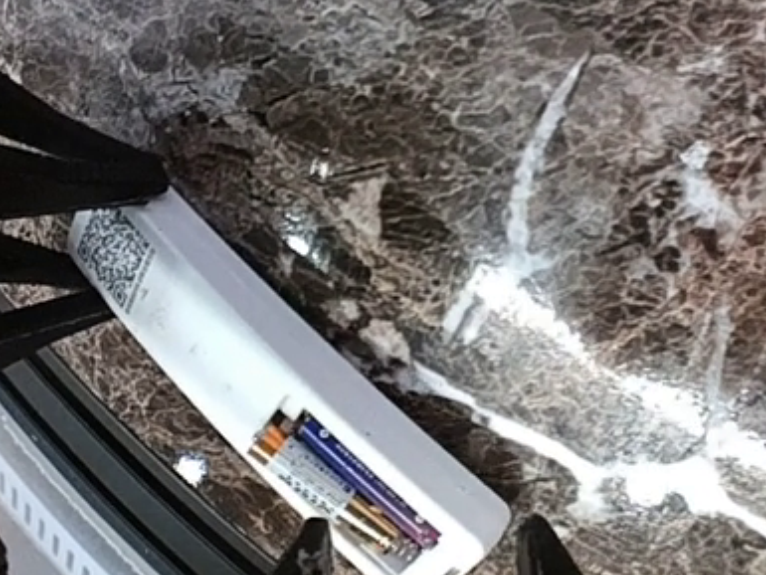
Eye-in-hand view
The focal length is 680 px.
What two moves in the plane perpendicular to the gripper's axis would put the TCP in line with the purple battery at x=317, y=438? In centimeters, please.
2.6cm left / 3.2cm down.

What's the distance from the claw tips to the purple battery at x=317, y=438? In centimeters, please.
About 6.8cm.

